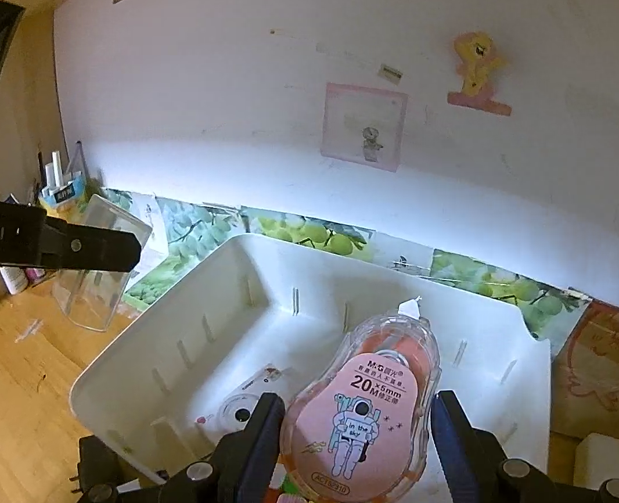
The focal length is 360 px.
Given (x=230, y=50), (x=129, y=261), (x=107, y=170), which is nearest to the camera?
(x=129, y=261)

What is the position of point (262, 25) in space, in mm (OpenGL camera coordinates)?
(-51, 214, -289)

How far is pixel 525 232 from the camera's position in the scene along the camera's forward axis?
0.265m

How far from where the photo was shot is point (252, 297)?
400 millimetres

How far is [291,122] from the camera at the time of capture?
1.072 ft

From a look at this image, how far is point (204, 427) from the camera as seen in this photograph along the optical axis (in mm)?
253

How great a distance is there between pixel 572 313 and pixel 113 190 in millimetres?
631

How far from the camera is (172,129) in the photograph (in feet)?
1.311

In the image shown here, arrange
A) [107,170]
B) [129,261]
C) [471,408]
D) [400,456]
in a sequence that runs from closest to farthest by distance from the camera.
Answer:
[400,456] → [129,261] → [471,408] → [107,170]

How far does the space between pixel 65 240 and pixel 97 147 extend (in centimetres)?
47.4

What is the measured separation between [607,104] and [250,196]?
0.352 metres

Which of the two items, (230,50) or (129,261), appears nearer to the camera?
(129,261)

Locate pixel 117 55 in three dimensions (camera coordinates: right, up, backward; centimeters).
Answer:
(-26.6, 27.3, -38.3)

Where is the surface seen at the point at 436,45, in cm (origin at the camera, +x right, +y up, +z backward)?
(9.0, 16.5, -23.4)

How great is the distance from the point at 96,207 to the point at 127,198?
0.379 m

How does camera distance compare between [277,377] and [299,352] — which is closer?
[277,377]

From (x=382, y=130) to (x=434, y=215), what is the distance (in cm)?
8.7

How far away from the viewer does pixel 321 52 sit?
28.0 centimetres

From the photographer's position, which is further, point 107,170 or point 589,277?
point 107,170

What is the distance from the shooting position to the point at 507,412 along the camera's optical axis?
259mm

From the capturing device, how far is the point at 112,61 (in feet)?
1.286

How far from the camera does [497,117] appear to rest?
0.237 meters

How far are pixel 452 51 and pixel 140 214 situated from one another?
0.466m
